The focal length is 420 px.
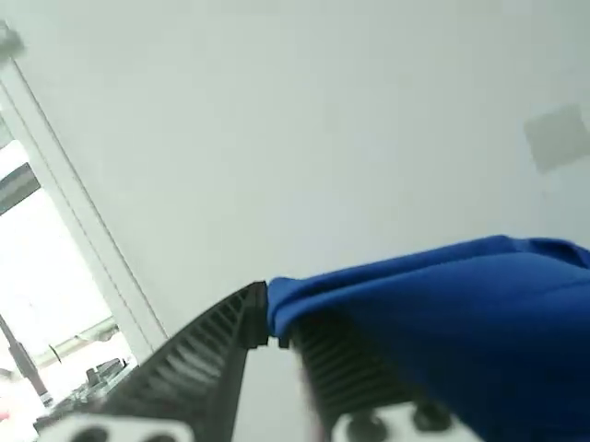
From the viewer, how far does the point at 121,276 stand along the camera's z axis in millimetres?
548

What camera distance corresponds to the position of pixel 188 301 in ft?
1.79

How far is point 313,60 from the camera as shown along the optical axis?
20.54 inches

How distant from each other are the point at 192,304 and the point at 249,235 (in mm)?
118

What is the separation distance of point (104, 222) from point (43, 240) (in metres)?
0.51

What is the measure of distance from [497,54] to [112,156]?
0.50m

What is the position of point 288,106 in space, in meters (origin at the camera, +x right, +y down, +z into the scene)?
(-0.007, -0.147, 0.528)

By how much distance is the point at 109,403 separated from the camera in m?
0.08

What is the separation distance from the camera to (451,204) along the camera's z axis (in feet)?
1.69

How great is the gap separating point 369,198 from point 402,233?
6.0 cm

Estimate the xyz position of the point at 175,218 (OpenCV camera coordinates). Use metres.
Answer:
(-0.154, -0.004, 0.545)

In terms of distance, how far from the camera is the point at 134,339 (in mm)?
538

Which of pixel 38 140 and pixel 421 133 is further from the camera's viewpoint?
pixel 38 140

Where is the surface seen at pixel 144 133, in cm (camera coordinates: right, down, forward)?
(-19.5, -11.5, 54.6)

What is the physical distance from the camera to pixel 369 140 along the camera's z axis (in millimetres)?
521

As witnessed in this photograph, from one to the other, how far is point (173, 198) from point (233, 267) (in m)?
0.12

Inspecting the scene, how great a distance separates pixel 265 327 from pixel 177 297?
454 mm

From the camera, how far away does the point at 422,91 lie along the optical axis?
510 mm

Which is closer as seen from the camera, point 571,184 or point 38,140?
point 571,184

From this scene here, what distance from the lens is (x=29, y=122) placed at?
0.56m
